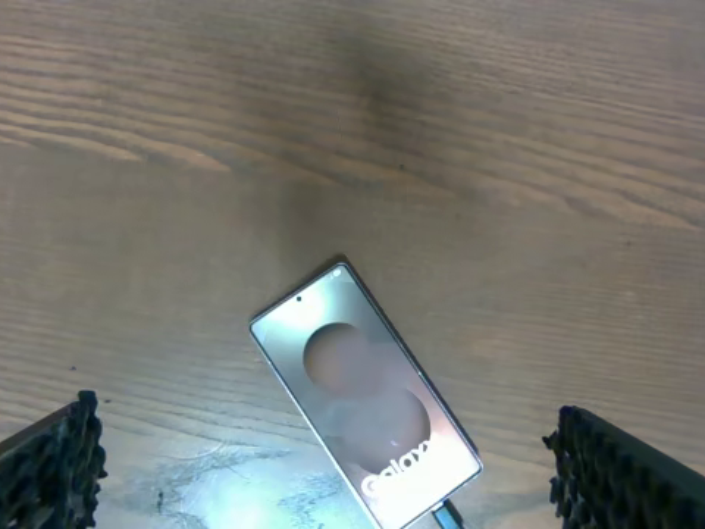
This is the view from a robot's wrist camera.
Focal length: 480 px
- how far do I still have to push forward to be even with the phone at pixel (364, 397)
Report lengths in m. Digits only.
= 0.168
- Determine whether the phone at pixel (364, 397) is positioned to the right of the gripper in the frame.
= Yes
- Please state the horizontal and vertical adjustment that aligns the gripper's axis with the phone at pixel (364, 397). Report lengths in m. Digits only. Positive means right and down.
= 0.016, 0.139
